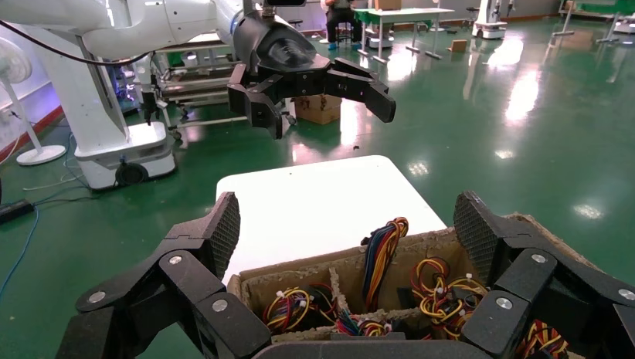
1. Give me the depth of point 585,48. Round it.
Roughly 17 feet from the viewpoint.
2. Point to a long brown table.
I can't tell, because I don't see any long brown table.
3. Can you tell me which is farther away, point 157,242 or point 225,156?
That's point 225,156.
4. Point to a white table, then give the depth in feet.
318,199, 3 feet
